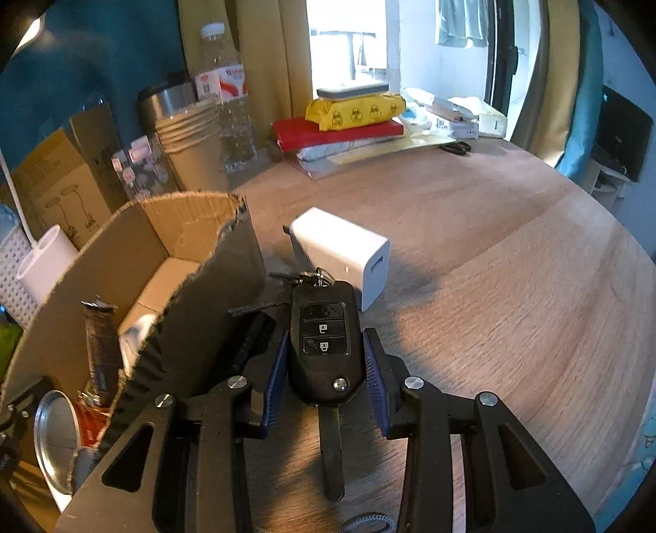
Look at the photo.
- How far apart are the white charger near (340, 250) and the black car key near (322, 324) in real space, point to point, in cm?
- approximately 4.0 cm
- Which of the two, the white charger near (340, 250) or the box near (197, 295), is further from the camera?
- the white charger
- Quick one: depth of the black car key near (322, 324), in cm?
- approximately 11.8 cm
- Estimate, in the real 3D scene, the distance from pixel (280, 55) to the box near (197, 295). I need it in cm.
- approximately 37.3 cm
